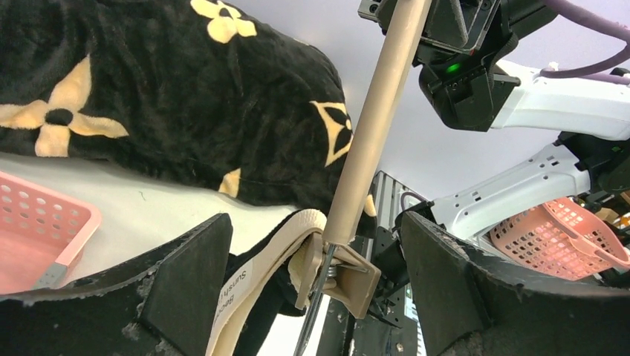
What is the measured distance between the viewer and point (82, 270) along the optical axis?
344 millimetres

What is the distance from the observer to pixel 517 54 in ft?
2.072

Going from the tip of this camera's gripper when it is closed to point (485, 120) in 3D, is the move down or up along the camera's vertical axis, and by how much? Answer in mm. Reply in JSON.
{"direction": "up", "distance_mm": 75}

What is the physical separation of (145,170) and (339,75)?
460 millimetres

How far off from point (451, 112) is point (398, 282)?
33.3cm

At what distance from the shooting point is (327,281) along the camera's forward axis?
13.9cm

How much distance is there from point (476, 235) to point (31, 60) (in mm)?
900

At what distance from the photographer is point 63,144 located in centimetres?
36.8

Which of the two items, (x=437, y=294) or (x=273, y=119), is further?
(x=273, y=119)

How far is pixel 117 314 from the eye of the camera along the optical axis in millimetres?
61

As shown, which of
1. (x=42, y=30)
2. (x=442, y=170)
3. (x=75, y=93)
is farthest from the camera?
(x=442, y=170)

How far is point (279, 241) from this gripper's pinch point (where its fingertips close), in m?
0.020

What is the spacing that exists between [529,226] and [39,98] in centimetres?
93.6

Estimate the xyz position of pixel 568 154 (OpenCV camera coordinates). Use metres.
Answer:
(0.319, -0.031, 0.407)

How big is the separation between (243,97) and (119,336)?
42.3 centimetres

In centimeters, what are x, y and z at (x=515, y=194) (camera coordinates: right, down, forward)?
(26.4, 2.1, 43.1)

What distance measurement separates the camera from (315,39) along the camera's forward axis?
0.694 meters

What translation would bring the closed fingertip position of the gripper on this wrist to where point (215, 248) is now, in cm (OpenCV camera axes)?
(-3.7, 0.7, -3.1)

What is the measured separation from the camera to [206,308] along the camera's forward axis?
108 mm

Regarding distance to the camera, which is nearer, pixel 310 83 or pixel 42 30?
pixel 42 30

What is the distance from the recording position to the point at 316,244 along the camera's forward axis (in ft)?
0.430

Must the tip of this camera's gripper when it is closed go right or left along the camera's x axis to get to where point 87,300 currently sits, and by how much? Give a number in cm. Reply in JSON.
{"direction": "left", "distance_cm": 3.8}

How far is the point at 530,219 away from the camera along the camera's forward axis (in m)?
0.767

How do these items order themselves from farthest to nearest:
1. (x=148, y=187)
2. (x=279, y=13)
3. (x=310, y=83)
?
1. (x=279, y=13)
2. (x=310, y=83)
3. (x=148, y=187)

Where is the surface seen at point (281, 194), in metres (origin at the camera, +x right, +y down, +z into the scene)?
(-0.064, 0.026, 0.531)

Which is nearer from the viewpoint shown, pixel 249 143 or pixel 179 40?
pixel 179 40

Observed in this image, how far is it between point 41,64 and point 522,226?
93.7cm
